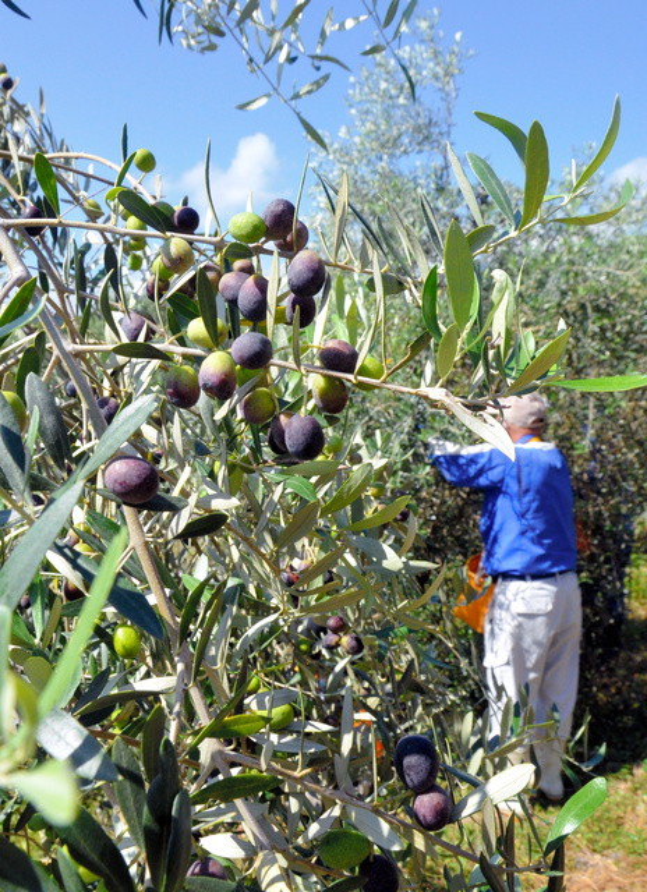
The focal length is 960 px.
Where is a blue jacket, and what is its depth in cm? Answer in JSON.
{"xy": [519, 505], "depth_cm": 394.1}
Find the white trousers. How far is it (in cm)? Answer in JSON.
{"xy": [534, 662], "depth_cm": 403.0}
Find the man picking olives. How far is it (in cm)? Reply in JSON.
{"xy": [526, 577], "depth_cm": 398.8}
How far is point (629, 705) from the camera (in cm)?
465.4
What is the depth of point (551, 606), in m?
3.958
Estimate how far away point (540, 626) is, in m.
3.982
